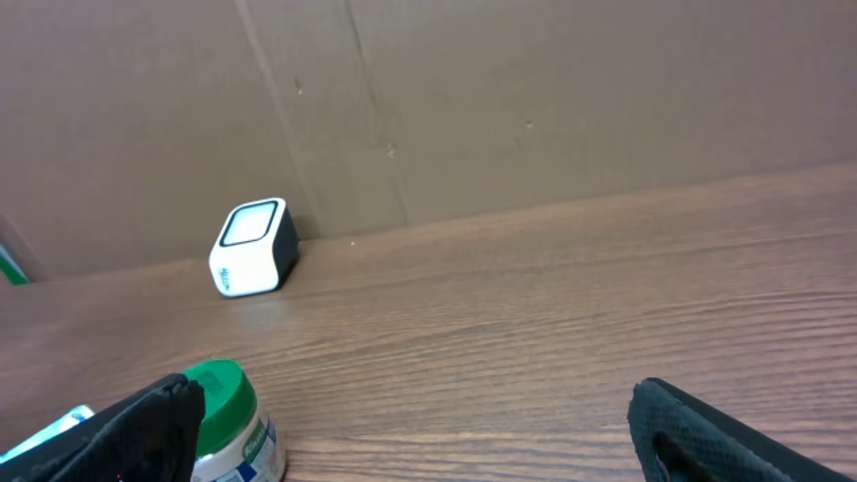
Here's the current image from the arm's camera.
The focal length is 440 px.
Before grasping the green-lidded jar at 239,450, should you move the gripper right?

No

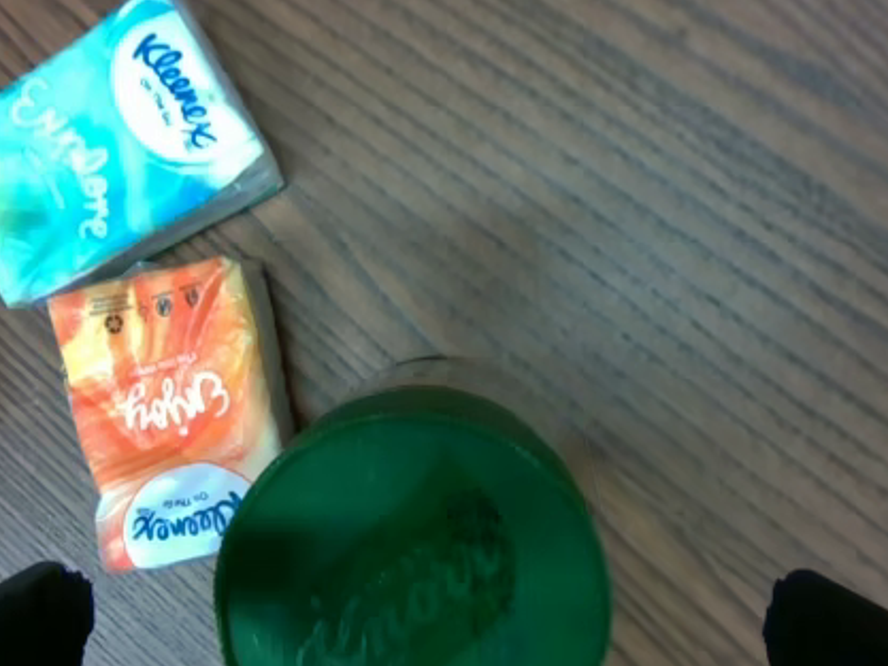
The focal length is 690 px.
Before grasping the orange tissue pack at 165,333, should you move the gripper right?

No

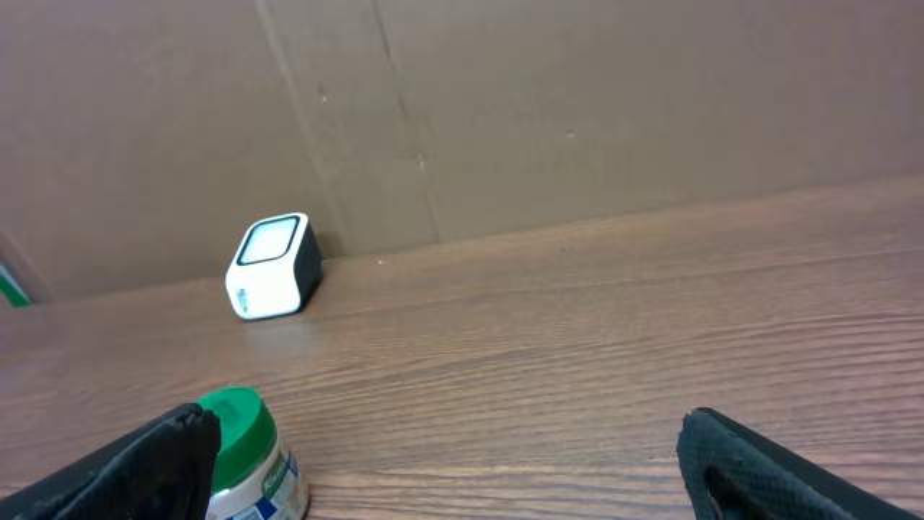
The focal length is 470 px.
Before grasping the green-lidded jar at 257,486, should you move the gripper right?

No

